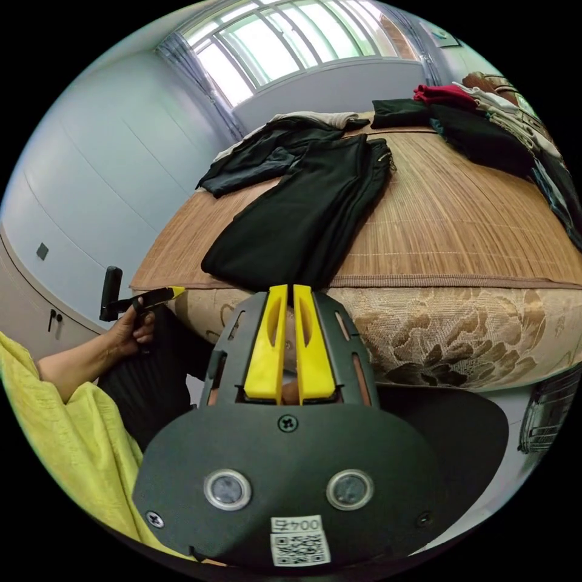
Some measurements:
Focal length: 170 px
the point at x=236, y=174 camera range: 65.4cm.
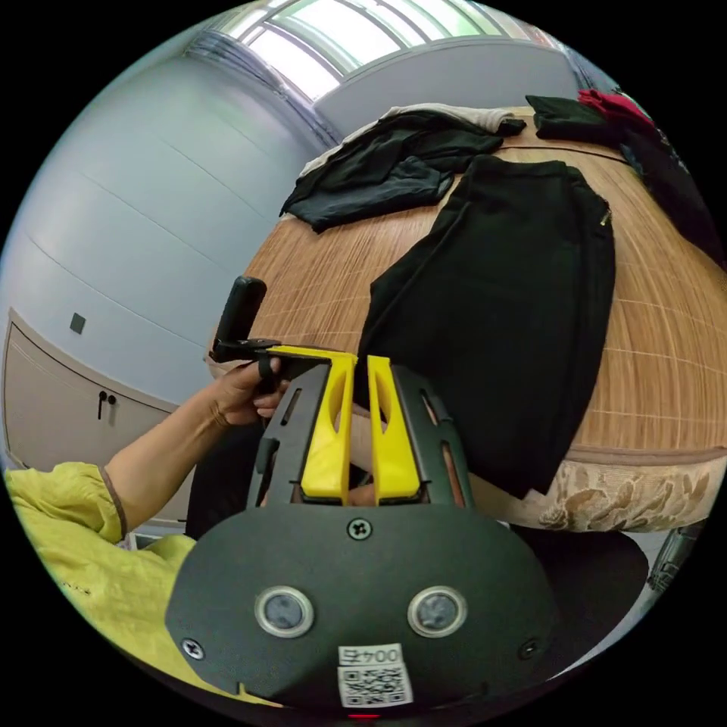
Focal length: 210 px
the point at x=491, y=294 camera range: 20.3cm.
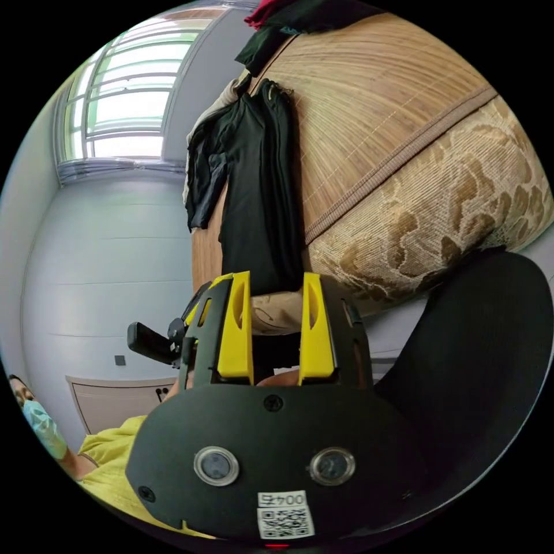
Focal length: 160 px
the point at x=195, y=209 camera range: 98.8cm.
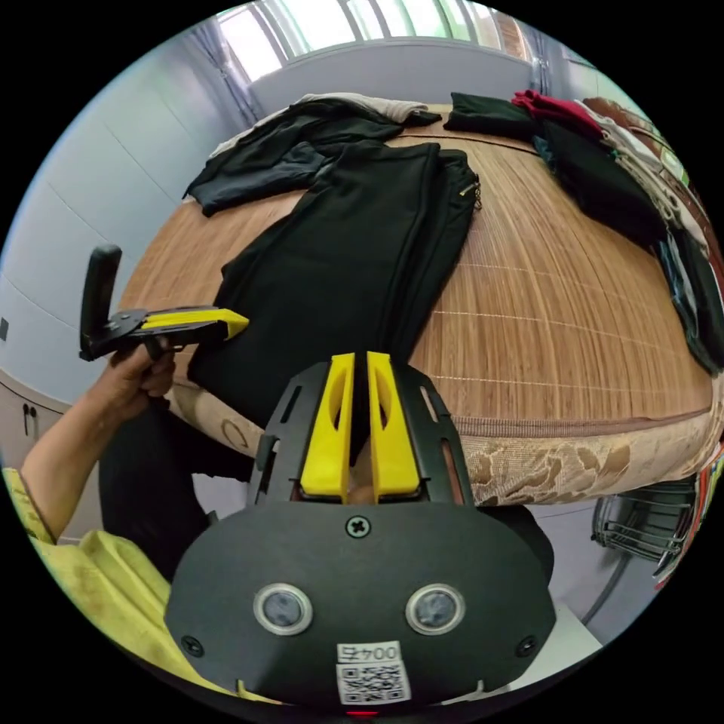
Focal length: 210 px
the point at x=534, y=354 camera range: 16.4cm.
